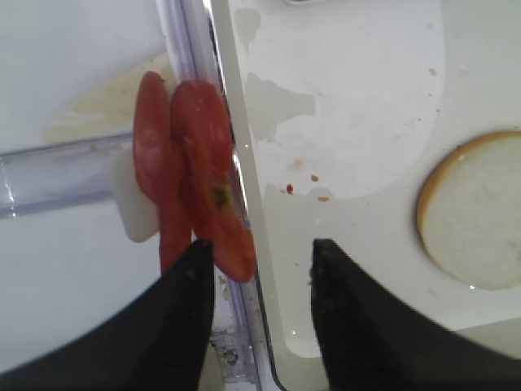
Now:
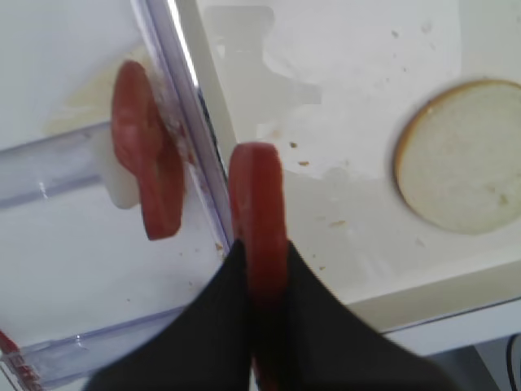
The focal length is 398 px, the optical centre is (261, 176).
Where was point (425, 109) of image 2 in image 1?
[456, 155]
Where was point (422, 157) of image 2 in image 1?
[448, 205]
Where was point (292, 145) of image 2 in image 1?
[313, 178]
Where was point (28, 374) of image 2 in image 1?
out of view
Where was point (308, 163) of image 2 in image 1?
[327, 199]
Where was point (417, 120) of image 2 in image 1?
[446, 166]
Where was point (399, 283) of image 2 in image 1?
hidden
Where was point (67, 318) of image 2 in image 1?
[44, 344]
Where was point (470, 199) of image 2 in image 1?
[491, 251]
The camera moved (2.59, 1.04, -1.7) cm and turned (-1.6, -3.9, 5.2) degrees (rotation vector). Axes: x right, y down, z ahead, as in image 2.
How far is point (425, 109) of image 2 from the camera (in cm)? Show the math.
In image 1: (456, 155)
Lens distortion: small
With the camera's turn undone = (456, 155) rotated by (1.6, 3.9, -5.2) degrees = (488, 123)
Disparity in x = 488 - 425 = 63 px
Pixels from centre = 488 - 261 = 227 px
Depth = (focal length · move right - pixels from centre · move ahead) / disparity = (398 · 2.59 - 227 · (-1.7)) / 63 = (1030.82 - (-385.9)) / 63 = 1416.72 / 63 = 22.5 cm
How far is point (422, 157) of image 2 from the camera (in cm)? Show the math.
In image 1: (448, 205)
Lens distortion: small
With the camera's turn undone = (448, 205) rotated by (1.6, 3.9, -5.2) degrees = (483, 176)
Disparity in x = 483 - 422 = 61 px
Pixels from centre = 483 - 261 = 222 px
Depth = (focal length · move right - pixels from centre · move ahead) / disparity = (398 · 2.59 - 222 · (-1.7)) / 61 = (1030.82 - (-377.4)) / 61 = 1408.22 / 61 = 23.1 cm
